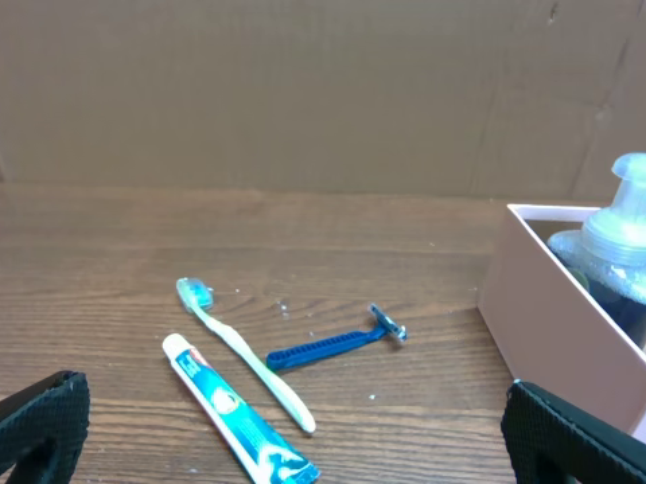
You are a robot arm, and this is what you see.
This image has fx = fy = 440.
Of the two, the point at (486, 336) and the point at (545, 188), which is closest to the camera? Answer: The point at (486, 336)
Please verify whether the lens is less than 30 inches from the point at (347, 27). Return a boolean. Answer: True
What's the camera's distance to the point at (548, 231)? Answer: 14.3 inches
